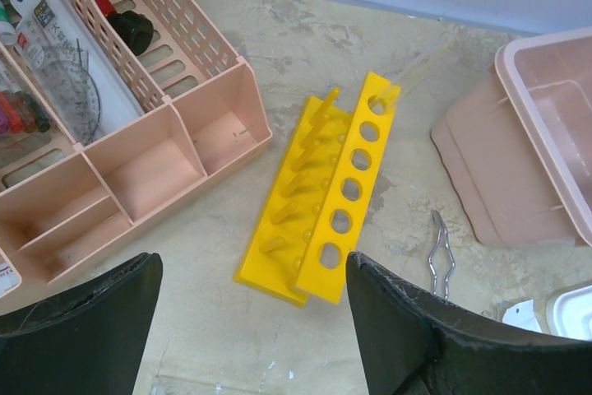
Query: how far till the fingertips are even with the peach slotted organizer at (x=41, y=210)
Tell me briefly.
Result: Around 11.6 cm to go.
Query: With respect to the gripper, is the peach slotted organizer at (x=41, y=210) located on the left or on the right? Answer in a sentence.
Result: For the peach slotted organizer at (x=41, y=210), it's left.
